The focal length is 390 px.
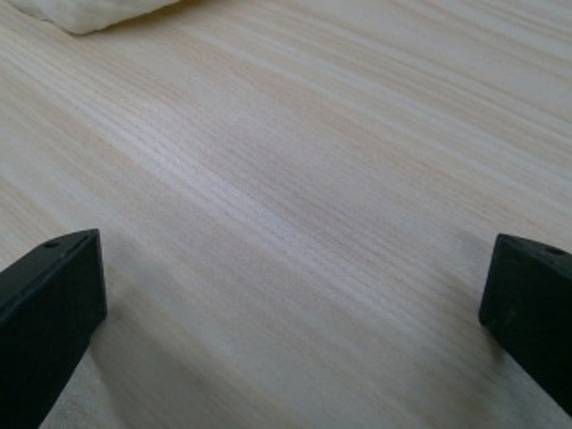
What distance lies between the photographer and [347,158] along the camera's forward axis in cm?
12.0

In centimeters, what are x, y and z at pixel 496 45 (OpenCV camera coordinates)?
(7.6, -6.2, 14.8)

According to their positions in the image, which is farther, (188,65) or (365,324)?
(188,65)

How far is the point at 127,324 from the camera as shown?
9.3 centimetres

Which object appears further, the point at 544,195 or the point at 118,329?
the point at 544,195

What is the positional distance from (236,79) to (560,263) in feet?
0.34

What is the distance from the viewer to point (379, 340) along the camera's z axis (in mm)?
96

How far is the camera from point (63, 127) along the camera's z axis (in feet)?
0.39

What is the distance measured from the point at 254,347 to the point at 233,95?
3.17 inches

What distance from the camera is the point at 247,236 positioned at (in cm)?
10.6

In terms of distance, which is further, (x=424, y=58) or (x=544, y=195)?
(x=424, y=58)

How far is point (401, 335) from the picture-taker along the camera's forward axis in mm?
97

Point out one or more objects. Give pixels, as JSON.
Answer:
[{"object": "cloth", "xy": [90, 9]}]

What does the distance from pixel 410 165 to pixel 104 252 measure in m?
0.09

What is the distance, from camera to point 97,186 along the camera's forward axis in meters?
0.11

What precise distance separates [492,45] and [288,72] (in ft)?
0.25

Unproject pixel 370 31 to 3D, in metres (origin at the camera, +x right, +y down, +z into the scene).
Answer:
(0.031, -0.068, 0.147)

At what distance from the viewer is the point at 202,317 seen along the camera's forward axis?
9.5cm
